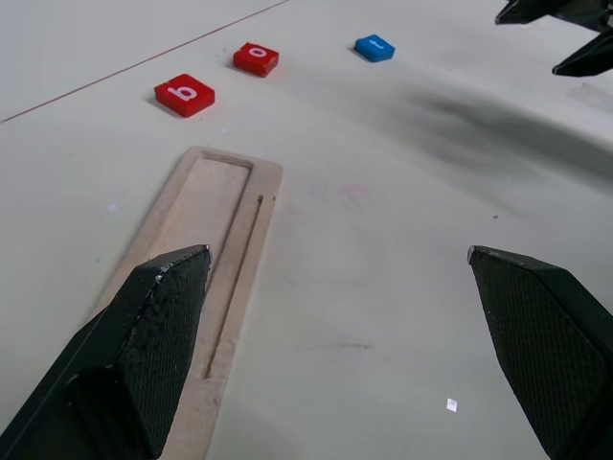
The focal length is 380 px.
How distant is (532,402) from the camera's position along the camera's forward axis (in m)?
0.075

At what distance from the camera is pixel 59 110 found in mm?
239

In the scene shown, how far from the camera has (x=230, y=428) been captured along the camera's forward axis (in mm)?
137

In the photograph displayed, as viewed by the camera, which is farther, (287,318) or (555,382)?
(287,318)

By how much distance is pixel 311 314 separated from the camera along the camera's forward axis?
17.6cm

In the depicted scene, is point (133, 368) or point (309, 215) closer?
point (133, 368)

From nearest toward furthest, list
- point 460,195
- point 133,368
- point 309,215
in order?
point 133,368 < point 309,215 < point 460,195

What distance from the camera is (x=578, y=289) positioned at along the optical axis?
0.070 meters

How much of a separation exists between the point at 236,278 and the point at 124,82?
0.606ft

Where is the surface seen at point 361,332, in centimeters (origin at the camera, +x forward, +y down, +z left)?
(17.4, 4.6, -2.6)

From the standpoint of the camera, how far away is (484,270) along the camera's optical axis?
9.5 centimetres

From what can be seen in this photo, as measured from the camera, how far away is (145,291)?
0.222ft

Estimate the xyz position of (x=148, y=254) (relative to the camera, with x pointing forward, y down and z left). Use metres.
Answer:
(0.180, 0.011, 0.074)

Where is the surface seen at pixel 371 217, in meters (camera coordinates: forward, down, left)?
(0.226, -0.008, -0.039)

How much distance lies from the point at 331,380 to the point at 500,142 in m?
0.255

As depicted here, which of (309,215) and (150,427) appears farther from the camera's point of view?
(309,215)

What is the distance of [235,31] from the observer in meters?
0.355

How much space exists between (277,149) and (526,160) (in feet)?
0.664

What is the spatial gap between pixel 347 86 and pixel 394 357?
0.239 m

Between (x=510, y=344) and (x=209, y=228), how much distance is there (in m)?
0.152

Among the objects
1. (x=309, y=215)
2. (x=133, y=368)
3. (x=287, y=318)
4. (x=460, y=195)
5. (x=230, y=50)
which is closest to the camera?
(x=133, y=368)

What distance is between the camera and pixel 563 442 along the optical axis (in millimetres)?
66
